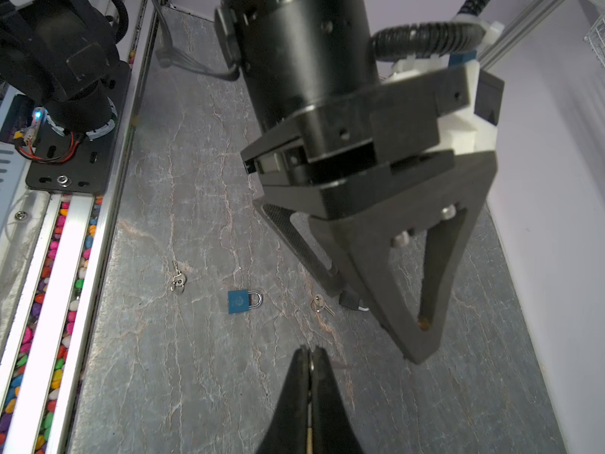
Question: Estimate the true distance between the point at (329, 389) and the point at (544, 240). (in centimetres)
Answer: Around 65.6cm.

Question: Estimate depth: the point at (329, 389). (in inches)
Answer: Around 2.9in.

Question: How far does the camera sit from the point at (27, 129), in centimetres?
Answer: Around 30.1cm.

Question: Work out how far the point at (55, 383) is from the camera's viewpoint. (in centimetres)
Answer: Around 25.5cm.

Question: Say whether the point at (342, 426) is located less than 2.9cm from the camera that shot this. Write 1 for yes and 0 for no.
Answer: 0

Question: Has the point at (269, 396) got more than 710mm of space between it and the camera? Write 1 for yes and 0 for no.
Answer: 0

